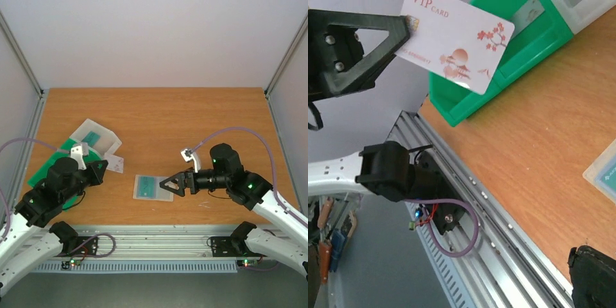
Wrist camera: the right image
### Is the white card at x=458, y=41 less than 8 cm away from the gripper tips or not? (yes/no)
no

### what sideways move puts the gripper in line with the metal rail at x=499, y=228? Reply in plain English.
Probably 8.0 cm right.

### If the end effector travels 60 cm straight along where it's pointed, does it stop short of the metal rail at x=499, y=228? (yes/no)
no

